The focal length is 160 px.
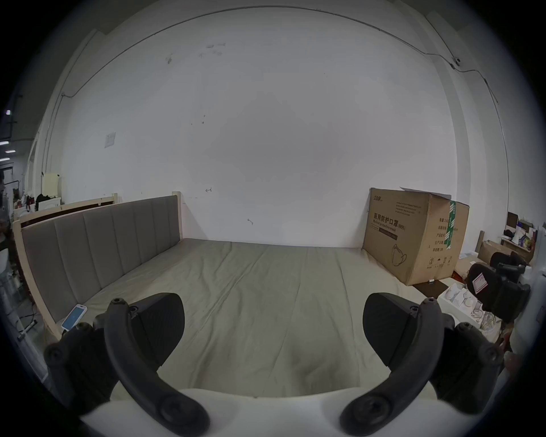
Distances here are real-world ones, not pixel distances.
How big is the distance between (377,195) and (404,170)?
1.462ft

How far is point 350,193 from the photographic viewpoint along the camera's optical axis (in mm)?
1136

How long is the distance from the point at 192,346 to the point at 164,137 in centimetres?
148.1

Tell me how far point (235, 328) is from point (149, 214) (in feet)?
2.69

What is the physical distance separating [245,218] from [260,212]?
0.387ft

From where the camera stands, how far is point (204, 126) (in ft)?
3.48

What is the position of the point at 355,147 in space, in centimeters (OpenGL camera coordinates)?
(62.5, 54.9, -105.9)

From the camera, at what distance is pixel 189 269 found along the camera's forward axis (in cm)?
74.4

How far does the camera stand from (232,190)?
3.793 feet

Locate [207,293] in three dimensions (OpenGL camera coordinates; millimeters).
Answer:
(-270, -302, -583)

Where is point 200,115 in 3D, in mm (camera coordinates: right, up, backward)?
(-584, 833, -1039)

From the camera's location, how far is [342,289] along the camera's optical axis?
65.2 centimetres

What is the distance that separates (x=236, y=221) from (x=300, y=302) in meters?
0.80

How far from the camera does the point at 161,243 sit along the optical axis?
3.012 ft

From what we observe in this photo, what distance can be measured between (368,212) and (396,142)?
68.3 cm

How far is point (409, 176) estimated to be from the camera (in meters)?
1.07

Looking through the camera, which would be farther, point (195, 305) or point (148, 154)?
point (148, 154)

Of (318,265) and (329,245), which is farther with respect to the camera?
(329,245)

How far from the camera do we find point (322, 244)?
1.22 meters

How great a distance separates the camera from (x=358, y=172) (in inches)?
43.27

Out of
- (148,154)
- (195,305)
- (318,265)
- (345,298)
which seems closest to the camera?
(195,305)

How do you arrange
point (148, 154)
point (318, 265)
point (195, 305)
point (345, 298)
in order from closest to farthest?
point (195, 305), point (345, 298), point (318, 265), point (148, 154)

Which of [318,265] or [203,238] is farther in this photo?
[203,238]
